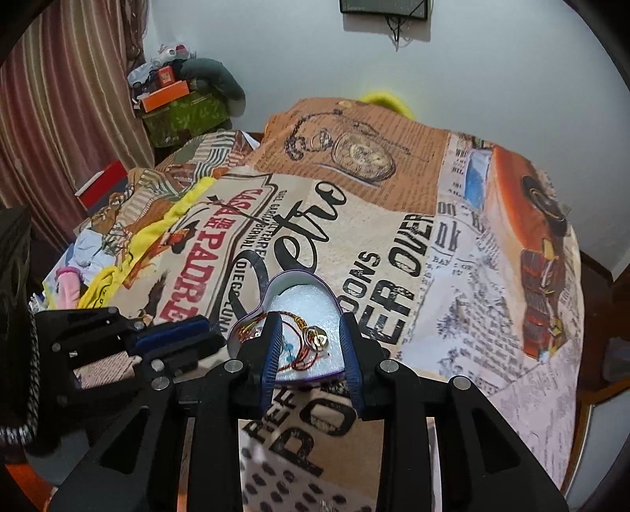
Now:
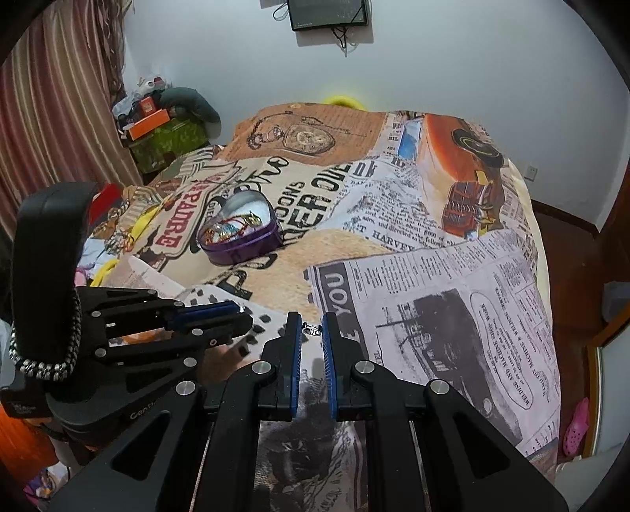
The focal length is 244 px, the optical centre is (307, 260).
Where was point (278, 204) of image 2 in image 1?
[344, 291]
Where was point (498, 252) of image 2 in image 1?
[560, 380]
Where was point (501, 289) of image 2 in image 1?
[551, 425]
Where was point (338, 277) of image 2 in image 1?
hidden
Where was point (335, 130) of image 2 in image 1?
[393, 147]
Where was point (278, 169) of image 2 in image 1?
[334, 210]
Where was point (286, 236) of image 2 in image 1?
hidden
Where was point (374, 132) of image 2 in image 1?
[437, 157]
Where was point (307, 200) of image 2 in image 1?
[385, 292]
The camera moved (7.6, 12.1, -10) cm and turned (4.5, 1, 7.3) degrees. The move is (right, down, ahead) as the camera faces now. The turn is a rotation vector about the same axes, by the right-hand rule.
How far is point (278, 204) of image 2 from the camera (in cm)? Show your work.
Match in image 1: (344, 291)
Lens distortion: small
With the camera's turn undone = (344, 291) rotated by (-4.5, -1, -7.3) degrees = (345, 306)
Disparity in y = 306 - 204 = 102 px
Pixels from centre = 306 - 260 = 46 px
Depth = (focal length * move down - pixels from centre * move ahead) / disparity = (244 * 12.1 - 46 * (-10)) / 102 = (2952.4 - (-460)) / 102 = 3412.4 / 102 = 33.5 cm
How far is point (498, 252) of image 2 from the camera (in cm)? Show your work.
Match in image 1: (560, 380)
Lens distortion: too large to triangulate
Estimated depth ≈ 23.0 cm
